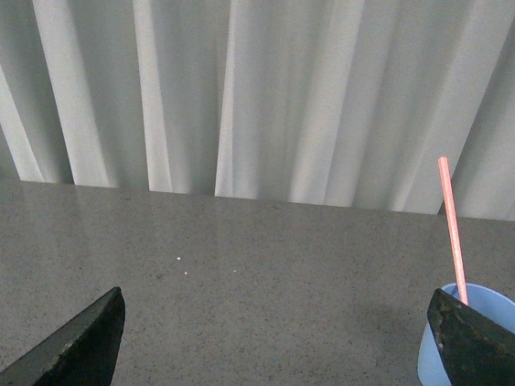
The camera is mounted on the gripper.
Which way to the blue cup from the tool tip, left or right? Answer: right
how far is the blue cup off the gripper line vertically in the hand cam
In inches, please. Digits only. Positive means up. Answer: -6.5
If the end effector travels 4 inches straight along where it's pointed, does it stop short of the blue cup? Return a boolean. Answer: True
